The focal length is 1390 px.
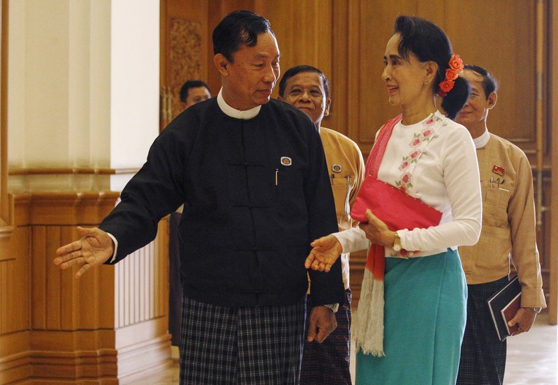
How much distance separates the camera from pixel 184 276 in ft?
13.1

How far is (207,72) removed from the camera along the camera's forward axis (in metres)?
12.1

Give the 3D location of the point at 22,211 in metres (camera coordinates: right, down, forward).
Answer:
(-1.33, 0.10, 7.21)

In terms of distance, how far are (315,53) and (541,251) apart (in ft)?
8.60

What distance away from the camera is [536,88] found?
11.6 metres

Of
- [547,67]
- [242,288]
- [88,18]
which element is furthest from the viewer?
[547,67]

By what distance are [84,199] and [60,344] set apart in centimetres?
77

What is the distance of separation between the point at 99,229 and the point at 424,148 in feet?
3.11

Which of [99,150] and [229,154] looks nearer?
[229,154]

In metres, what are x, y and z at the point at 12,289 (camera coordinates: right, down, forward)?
(-1.37, 0.50, 7.11)

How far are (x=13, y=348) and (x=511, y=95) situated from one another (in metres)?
6.18

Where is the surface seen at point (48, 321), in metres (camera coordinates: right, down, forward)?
(-1.22, 0.68, 7.31)

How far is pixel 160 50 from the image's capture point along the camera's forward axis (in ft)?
37.1

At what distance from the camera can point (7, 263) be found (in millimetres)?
7046

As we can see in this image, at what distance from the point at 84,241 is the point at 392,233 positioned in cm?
84

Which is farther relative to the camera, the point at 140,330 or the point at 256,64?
the point at 140,330

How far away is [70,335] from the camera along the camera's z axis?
287 inches

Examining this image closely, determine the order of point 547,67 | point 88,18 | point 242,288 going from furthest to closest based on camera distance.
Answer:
point 547,67
point 88,18
point 242,288

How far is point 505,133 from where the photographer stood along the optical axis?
1204 centimetres

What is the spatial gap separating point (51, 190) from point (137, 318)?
3.24 ft

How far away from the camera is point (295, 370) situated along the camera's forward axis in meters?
4.07

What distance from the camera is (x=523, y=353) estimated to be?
9418mm

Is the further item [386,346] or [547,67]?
[547,67]
